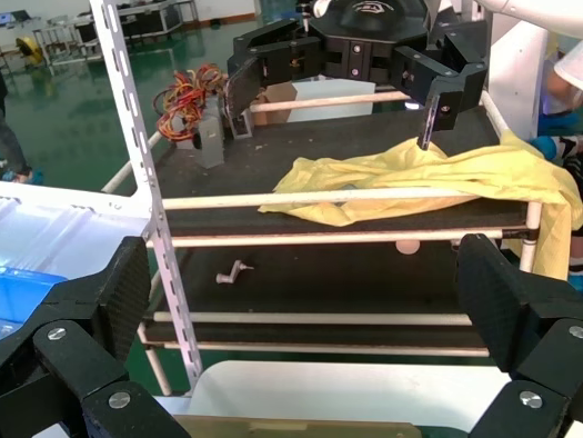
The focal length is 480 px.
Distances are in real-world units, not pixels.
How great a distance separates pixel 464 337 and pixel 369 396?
77.3cm

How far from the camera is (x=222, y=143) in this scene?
1.60 meters

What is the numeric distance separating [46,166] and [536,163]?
3.67 metres

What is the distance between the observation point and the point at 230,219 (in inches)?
49.26

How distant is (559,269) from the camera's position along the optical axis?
112.6cm

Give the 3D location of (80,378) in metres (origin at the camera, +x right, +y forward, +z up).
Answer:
(-0.040, 0.089, -0.030)

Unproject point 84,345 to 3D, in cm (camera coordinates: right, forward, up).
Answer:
(-4.3, 9.9, -2.6)

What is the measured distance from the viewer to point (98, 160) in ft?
12.65

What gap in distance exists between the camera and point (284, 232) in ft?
3.97

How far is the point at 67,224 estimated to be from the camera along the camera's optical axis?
2.175ft

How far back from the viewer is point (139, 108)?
608 millimetres

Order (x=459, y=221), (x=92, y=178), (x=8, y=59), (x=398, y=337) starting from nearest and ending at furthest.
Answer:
(x=459, y=221)
(x=398, y=337)
(x=92, y=178)
(x=8, y=59)

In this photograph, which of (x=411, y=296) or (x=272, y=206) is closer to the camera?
(x=272, y=206)

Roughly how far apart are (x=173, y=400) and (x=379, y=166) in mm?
843

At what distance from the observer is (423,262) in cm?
166.2

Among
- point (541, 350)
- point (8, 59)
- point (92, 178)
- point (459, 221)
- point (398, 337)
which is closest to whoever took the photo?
point (541, 350)

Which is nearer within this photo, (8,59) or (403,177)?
(403,177)

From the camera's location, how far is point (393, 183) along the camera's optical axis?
120.6cm

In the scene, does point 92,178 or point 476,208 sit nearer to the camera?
point 476,208

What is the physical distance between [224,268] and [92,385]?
159.4cm

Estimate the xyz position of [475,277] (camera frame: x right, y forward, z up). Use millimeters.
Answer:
(55, 147, -18)

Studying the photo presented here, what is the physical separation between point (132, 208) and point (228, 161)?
36.25 inches
